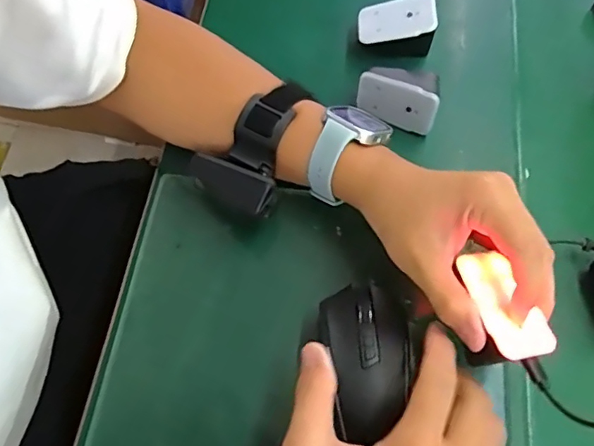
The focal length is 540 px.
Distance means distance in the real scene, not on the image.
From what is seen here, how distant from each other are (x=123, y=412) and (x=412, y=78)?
1.110ft

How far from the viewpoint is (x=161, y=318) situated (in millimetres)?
426

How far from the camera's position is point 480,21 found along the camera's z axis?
20.62 inches

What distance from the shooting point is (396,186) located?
0.34m

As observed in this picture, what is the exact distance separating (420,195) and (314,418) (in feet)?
0.48

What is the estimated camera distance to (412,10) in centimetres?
47.2

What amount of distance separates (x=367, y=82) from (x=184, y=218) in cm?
18.6

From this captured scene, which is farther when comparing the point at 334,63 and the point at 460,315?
the point at 334,63

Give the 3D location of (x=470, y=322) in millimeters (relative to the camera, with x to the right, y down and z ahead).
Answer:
(99, 57, 300)

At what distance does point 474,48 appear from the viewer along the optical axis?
0.52 metres

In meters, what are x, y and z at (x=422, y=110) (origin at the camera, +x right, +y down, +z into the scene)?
(0.104, -0.092, 0.436)

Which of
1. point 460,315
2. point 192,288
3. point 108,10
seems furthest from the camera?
point 192,288

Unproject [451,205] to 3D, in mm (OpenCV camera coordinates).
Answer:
(93, -10, 316)

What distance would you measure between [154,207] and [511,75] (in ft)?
1.18

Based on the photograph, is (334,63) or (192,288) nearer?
(192,288)

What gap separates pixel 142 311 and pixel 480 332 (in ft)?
0.84

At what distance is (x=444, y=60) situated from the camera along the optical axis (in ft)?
1.64

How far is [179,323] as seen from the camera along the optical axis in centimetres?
42.6

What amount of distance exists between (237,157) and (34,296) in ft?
0.65

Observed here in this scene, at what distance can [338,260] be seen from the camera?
0.43 metres

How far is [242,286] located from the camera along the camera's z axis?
43.4 centimetres

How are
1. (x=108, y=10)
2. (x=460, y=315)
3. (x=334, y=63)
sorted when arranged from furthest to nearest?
(x=334, y=63)
(x=108, y=10)
(x=460, y=315)

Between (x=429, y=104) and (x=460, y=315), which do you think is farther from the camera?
(x=429, y=104)
